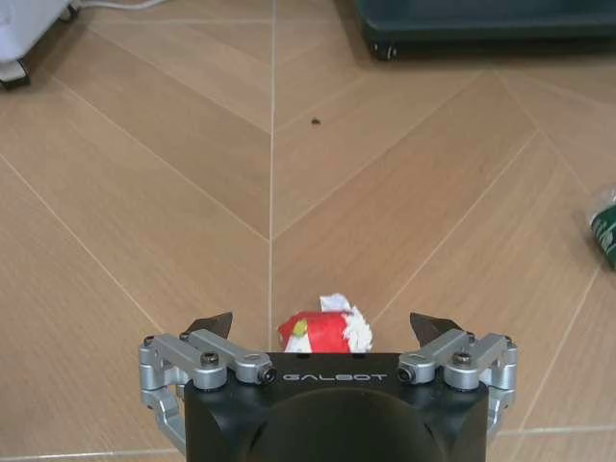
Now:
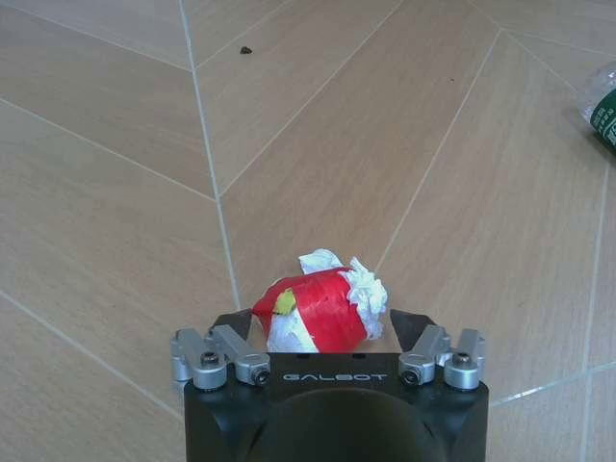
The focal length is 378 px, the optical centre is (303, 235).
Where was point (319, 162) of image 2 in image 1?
[353, 224]
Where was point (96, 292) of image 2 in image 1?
[176, 293]
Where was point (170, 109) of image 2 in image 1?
[249, 162]
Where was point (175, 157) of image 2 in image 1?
[246, 202]
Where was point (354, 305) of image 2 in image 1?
[346, 339]
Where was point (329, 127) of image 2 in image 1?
[367, 197]
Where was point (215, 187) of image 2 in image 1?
[270, 231]
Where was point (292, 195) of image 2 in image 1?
[326, 248]
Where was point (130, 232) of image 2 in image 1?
[205, 254]
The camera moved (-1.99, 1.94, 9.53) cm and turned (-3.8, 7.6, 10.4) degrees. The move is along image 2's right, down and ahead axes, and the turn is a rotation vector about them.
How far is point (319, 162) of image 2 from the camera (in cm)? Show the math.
Match in image 1: (353, 224)
Lens distortion: small
Corrected for the turn = (353, 224) rotated by (3.8, -7.6, -10.4) degrees = (298, 195)
Shift in y = 195 − 162 = 33 px
Pixels from centre = 195 − 235 = -40 px
Depth = (focal length × move down − pixels from centre × move ahead) / shift = (378 × 1.94 − (-40) × 9.53) / 33 = (733.32 − (-381.2)) / 33 = 1114.52 / 33 = 33.8 cm
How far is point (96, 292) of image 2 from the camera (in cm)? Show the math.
Match in image 1: (176, 293)
Lens distortion: small
Corrected for the turn = (176, 293) rotated by (3.8, -7.6, -10.4) degrees = (130, 298)
Shift in x = 130 − 96 = 34 px
Pixels from centre = 130 − 303 = -173 px
Depth = (focal length × move right − pixels from centre × move ahead) / shift = (378 × (-1.99) − (-173) × 9.53) / 34 = (-752.22 − (-1648.69)) / 34 = 896.47 / 34 = 26.4 cm
